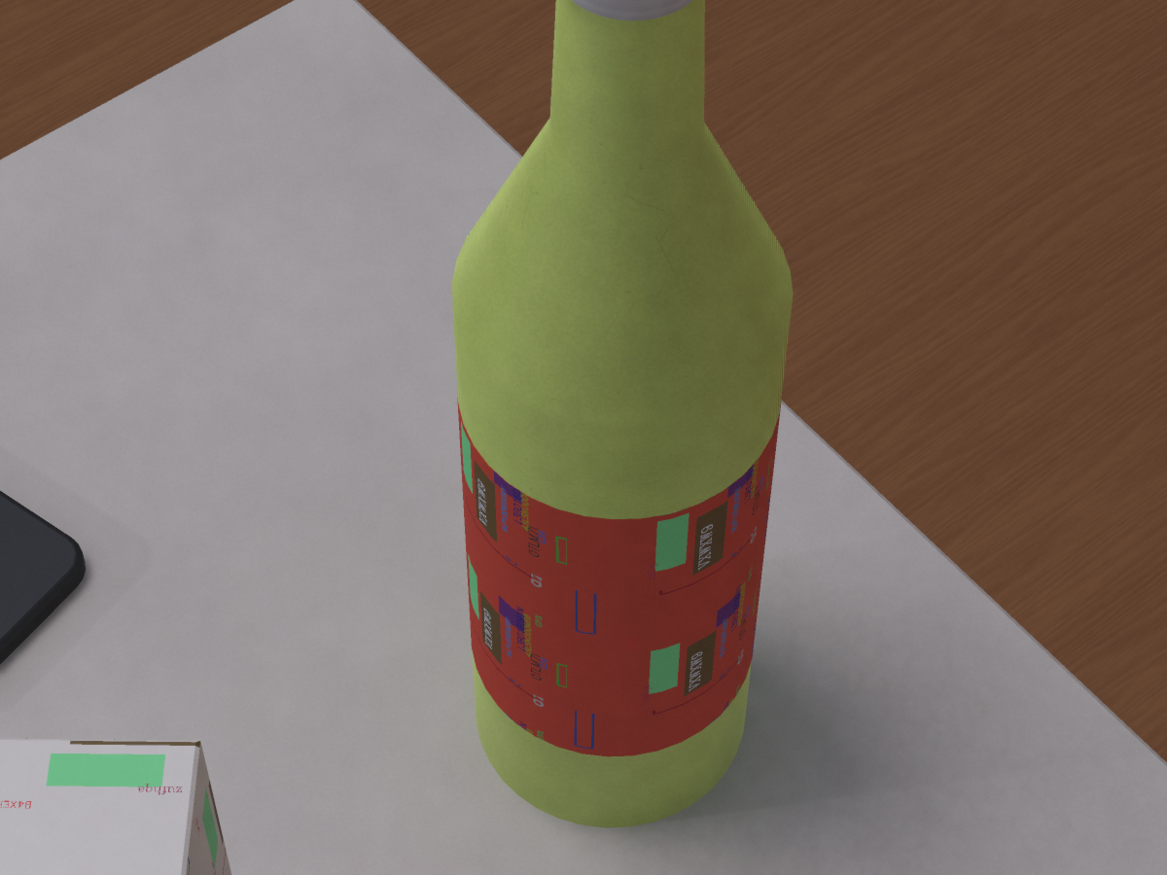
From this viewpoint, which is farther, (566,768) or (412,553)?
(412,553)

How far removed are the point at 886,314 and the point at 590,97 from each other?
1343mm

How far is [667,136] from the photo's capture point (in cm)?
51.7

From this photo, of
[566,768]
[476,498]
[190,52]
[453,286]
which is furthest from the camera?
[190,52]

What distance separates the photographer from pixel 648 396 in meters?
0.55

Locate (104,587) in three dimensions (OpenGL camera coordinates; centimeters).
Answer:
(-13.9, -4.4, -75.0)

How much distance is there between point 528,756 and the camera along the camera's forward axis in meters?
0.69

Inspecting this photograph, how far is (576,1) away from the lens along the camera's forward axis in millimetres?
490

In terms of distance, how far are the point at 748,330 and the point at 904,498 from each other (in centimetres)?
120.1

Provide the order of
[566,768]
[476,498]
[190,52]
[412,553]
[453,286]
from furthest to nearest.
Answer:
[190,52]
[412,553]
[566,768]
[476,498]
[453,286]

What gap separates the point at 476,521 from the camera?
622 millimetres

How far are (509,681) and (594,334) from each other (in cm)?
14.8

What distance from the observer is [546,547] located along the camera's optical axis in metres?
0.60

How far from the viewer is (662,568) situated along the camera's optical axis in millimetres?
602

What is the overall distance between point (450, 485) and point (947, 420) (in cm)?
105.0

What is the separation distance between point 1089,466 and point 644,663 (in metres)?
1.17

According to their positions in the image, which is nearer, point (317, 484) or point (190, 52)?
point (317, 484)

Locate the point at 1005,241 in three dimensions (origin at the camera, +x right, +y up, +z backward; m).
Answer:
(0.305, 0.142, -1.875)

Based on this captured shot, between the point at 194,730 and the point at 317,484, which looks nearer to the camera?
the point at 194,730

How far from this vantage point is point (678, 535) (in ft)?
1.95

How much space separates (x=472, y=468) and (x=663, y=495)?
5.2 cm

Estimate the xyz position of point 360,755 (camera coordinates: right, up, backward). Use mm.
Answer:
(-62, -88, -718)

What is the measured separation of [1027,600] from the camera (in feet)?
5.56
